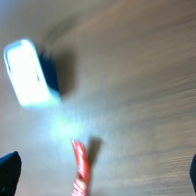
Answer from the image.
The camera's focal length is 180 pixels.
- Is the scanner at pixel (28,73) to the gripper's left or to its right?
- left
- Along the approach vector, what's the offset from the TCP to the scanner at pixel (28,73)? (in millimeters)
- 282 mm
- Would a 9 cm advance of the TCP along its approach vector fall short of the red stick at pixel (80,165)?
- yes
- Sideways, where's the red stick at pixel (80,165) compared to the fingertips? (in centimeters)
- 5.3 cm left
